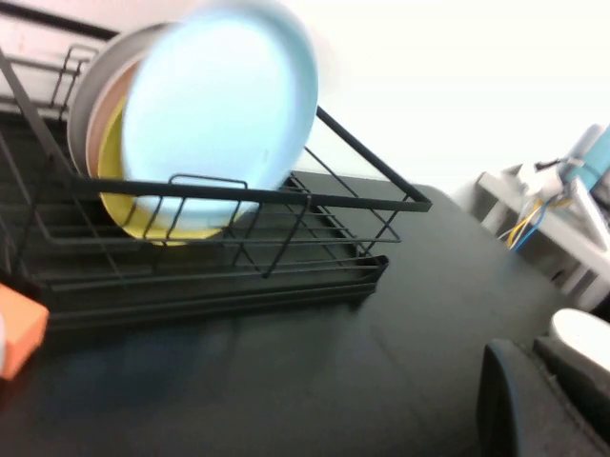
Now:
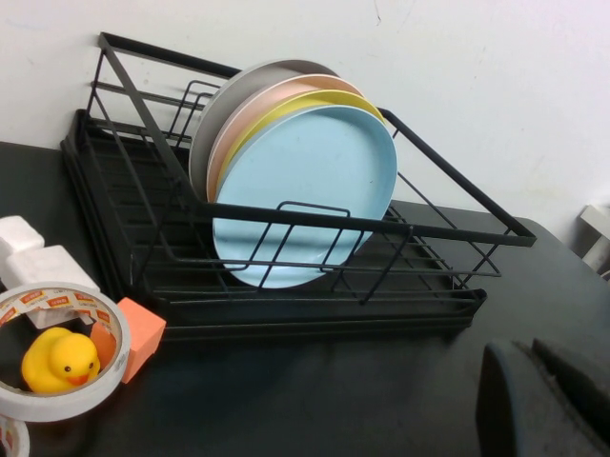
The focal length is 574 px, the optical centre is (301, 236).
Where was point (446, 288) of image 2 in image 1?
[350, 257]
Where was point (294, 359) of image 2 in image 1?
[194, 338]
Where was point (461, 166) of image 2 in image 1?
[363, 135]
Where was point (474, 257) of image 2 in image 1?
[376, 224]
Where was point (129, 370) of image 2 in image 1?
[8, 364]
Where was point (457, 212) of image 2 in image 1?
[359, 181]
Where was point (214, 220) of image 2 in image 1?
[101, 195]
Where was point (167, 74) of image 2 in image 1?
[42, 39]
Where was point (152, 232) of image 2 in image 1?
[31, 213]
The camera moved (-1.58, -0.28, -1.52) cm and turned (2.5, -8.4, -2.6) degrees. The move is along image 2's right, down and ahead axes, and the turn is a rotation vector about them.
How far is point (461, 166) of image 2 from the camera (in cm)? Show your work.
Same point in image 1: (363, 135)
Lens distortion: small
Without the rotation = (363, 135) rotated by (-2.5, 8.4, 2.6) degrees = (454, 163)
Shift in x = 454 − 461 = -7 px, too small to triangulate
Depth by eye ≈ 98.9 cm
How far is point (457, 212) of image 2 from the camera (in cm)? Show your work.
Same point in image 1: (359, 181)
Lens distortion: small
Without the rotation = (359, 181) rotated by (-2.5, 8.4, 2.6) degrees = (448, 210)
Shift in x = 448 − 457 = -9 px, too small to triangulate
Depth by eye ≈ 101.9 cm
